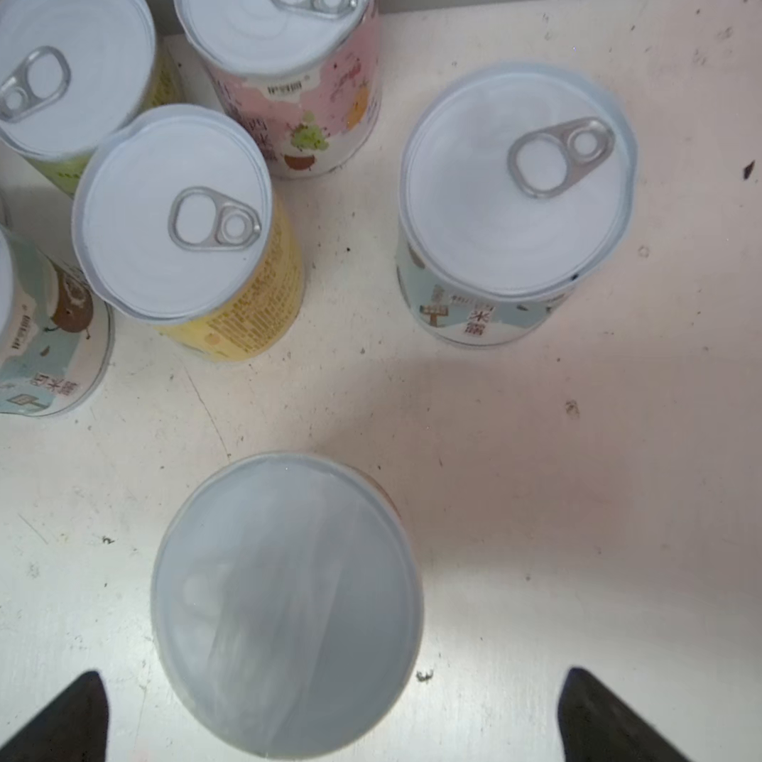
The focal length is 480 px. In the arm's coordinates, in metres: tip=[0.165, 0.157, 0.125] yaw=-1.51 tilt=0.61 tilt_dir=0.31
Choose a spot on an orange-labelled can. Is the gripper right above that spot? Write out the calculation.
Orange-labelled can: at (287, 604)
Where the gripper would land: (339, 648)
Gap right in the image: about -0.014 m
Gap up in the image: about 0.010 m
Image right, in the arm's axes = (cos(yaw), sin(yaw)) = (cos(-1.51), sin(-1.51)) = (0.061, -0.998)
Image up, in the arm's axes = (-sin(yaw), cos(yaw)) = (0.998, 0.061)
Move = gap right * image right + gap up * image up = -0.014 * (0.061, -0.998) + 0.010 * (0.998, 0.061) = (0.009, 0.015) m
New position = tip + move = (0.165, 0.157) + (0.009, 0.015) = (0.174, 0.172) m
Distance to move = sqrt(0.009^2 + 0.015^2) = 0.017 m
Lined up (within 0.02 m)? 0.017 < 0.02, so yes
